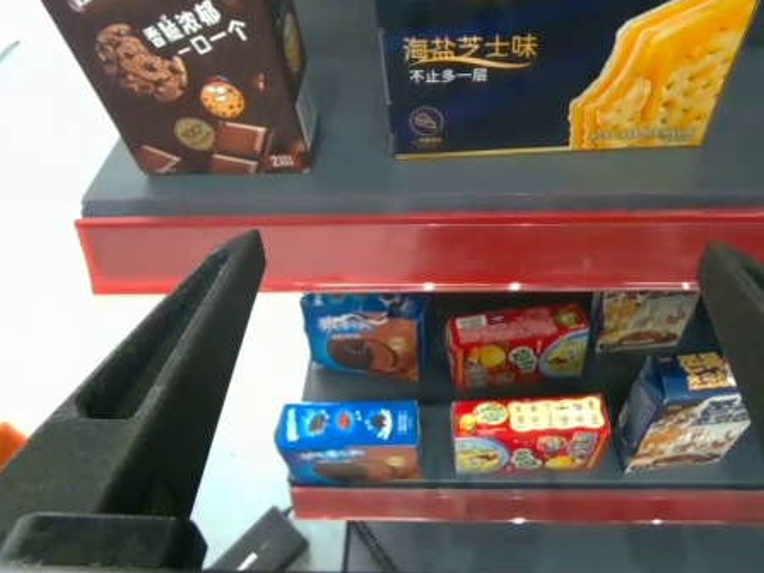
Q1. Determine if the blue cracker box at x=346, y=442 sits right or left of the brown cookie box at x=183, y=40 in the picture.
A1. right

Q2. compared to the brown cookie box at x=183, y=40, is the blue cracker box at x=346, y=442 farther from or closer to the camera?
A2. farther

Q3. As the frame is displayed, does the brown cookie box at x=183, y=40 sit down or up from the blue cracker box at x=346, y=442?
A3. up

